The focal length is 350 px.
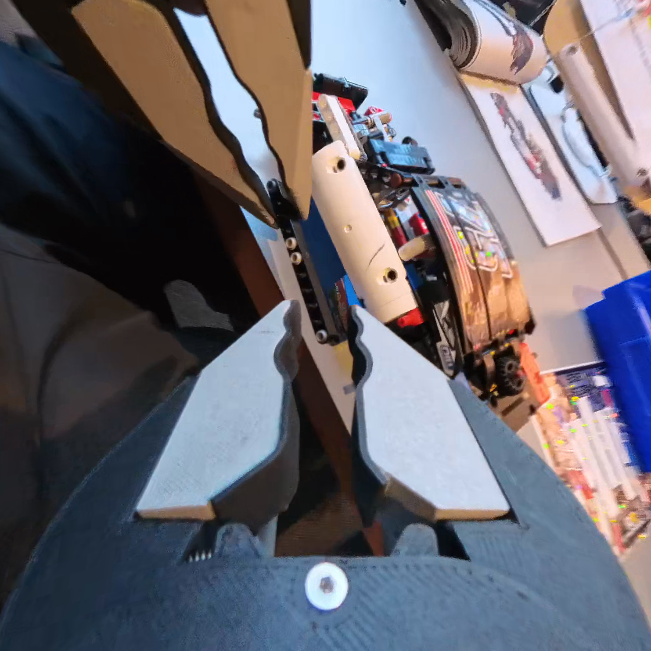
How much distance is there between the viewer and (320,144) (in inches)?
8.06

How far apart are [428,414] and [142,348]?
23.4 centimetres

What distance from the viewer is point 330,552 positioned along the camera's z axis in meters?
0.43

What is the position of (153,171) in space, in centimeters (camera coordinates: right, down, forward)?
(-15.0, -13.3, 31.4)

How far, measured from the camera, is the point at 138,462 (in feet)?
0.23

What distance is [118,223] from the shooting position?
29.0cm

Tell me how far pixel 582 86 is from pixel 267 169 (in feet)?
1.73

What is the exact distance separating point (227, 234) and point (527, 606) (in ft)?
0.68

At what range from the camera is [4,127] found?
23.8 cm

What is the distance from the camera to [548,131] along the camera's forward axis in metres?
0.56

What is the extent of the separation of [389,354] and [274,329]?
0.04 metres

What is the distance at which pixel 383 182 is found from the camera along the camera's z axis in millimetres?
191

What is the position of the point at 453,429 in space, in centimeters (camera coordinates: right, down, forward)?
(2.9, 2.4, 7.9)

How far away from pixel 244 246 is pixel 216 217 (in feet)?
0.09

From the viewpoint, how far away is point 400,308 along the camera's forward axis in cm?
17.7

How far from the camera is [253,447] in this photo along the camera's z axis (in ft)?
0.24

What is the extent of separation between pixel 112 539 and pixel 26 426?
15.7 cm

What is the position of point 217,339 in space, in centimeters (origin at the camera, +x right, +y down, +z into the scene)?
(-9.4, 1.3, 30.6)
